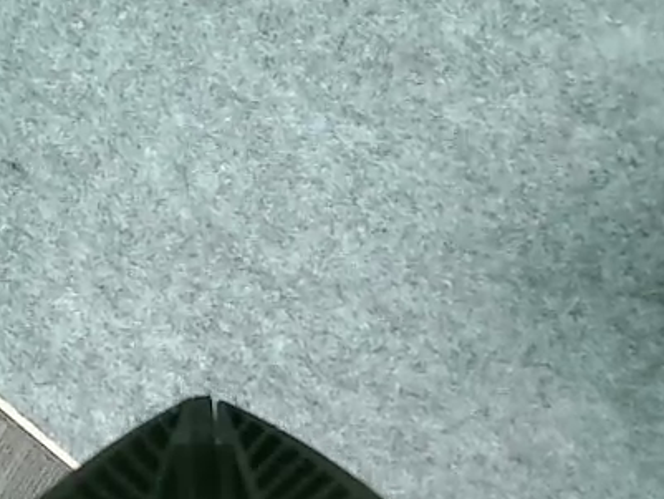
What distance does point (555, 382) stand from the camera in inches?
9.51

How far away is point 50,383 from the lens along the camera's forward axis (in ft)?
0.89

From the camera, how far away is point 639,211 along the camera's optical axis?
237 millimetres

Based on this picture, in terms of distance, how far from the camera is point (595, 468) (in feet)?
0.79

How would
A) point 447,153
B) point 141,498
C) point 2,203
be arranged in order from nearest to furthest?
point 141,498
point 447,153
point 2,203

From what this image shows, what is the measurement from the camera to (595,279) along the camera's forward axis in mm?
239

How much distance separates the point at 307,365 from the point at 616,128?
12.1 centimetres

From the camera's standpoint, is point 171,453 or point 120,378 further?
point 120,378

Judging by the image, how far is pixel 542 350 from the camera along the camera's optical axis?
0.24 metres

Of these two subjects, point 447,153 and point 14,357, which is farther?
point 14,357

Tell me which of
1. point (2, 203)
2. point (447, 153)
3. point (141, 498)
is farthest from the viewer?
point (2, 203)

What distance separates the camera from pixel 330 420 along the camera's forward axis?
25.4 centimetres

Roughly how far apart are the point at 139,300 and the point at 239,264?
0.04m

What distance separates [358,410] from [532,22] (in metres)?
0.13

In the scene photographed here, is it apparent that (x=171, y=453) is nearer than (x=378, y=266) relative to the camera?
Yes

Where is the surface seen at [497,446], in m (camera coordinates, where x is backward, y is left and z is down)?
(-0.245, -0.053, 0.064)

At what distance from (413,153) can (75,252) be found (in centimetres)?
12.6

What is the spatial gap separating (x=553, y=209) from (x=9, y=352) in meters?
0.20

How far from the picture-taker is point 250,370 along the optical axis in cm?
25.8

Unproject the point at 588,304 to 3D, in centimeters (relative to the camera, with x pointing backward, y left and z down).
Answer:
(-23.9, -7.8, 1.7)

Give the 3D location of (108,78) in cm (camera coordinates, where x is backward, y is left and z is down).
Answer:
(-26.3, 7.9, -6.1)

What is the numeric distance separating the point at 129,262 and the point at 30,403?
0.07 meters

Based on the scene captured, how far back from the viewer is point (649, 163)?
0.774ft
